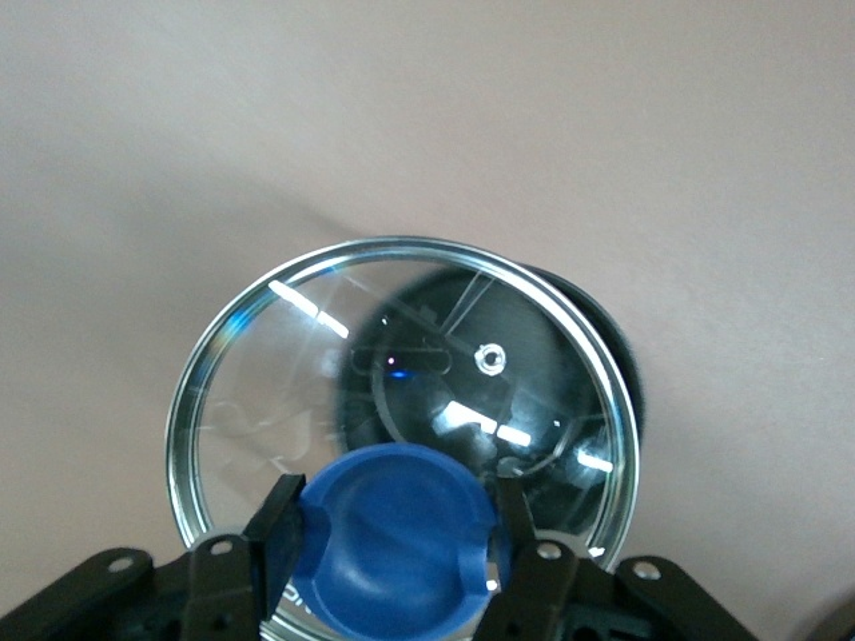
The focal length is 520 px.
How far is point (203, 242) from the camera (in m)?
0.364
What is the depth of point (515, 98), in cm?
34.0
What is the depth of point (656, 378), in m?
0.357
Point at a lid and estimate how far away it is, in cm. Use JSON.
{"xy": [432, 343], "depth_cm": 24.1}
